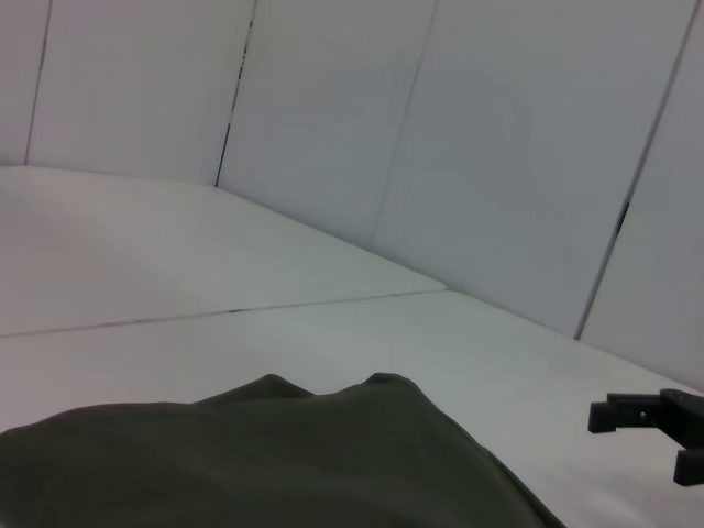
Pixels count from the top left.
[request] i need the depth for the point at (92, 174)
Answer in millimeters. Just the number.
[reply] 1082
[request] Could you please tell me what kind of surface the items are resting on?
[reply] A smooth white surface
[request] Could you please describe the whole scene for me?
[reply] A dark olive-coloured piece of fabric lies bunched up on a smooth white surface, filling the lower left of the view. Behind it stands a pale grey wall made of panels with thin vertical seams. A black, angular object, probably part of the gripper, reaches in from the right edge.
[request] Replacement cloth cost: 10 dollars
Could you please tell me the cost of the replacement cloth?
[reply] 10 dollars
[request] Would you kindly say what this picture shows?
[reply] It shows a dark olive-coloured cloth on a white surface in front of a pale panelled wall, with a black angular object at the right edge.
